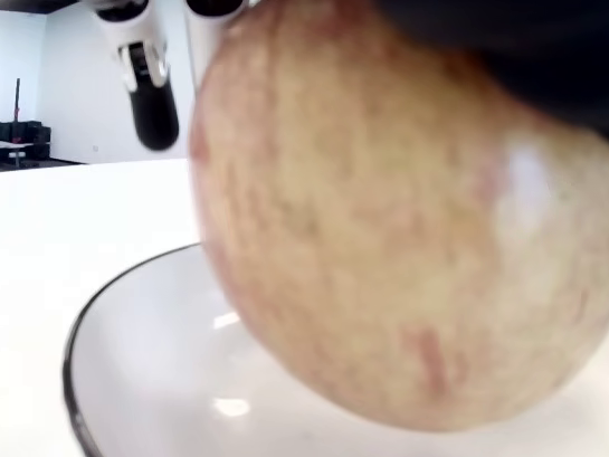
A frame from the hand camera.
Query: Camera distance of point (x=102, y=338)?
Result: 8.8cm.
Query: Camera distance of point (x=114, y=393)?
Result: 8.2cm.
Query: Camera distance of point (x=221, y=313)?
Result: 13.6cm.
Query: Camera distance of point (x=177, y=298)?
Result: 12.4cm.
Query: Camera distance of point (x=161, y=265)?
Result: 12.5cm.
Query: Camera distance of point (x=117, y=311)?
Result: 10.0cm.
